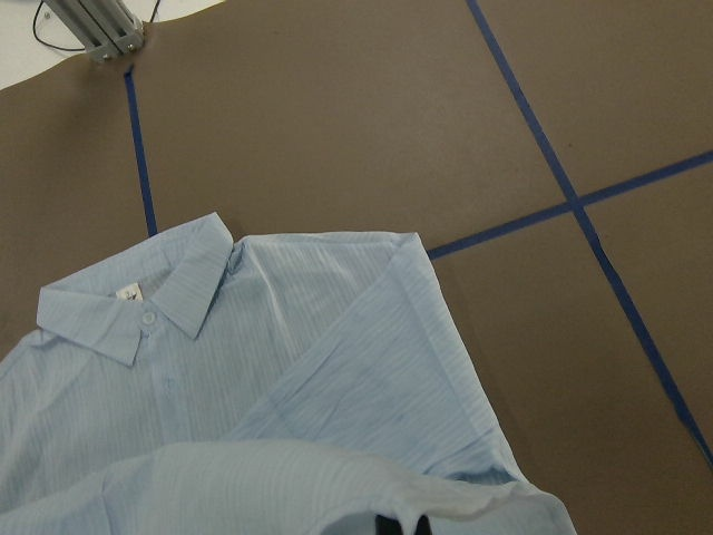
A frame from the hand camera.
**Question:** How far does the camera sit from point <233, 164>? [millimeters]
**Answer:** 550mm

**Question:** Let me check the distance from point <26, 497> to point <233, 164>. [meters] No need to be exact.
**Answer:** 0.37m

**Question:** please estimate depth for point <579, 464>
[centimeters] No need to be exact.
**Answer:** 39cm

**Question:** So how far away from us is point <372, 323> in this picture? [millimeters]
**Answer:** 460mm

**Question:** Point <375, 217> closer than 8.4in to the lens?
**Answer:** no

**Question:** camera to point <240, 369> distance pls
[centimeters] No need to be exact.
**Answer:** 47cm

